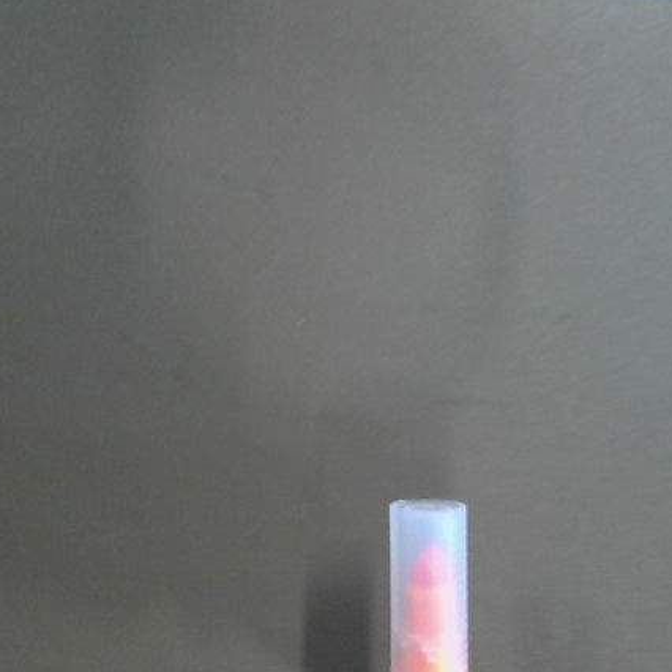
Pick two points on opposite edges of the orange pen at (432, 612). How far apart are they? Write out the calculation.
True size ≈ 1.5 cm
Endpoints: (392, 613), (466, 612)
Size in pixels = √((466 − 392)² + (613 − 612)²) = 74 px
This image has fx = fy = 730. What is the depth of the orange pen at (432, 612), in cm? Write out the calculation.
Depth = focal length × true size ÷ size in pixels = 730 × 1.5 ÷ 74 = 14.8 cm
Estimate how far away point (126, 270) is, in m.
0.184
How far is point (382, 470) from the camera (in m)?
0.184
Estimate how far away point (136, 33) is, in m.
0.187
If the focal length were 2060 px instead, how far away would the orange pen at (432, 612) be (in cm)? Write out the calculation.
Depth = focal length × true size ÷ size in pixels = 2060 × 1.5 ÷ 74 = 41.8 cm
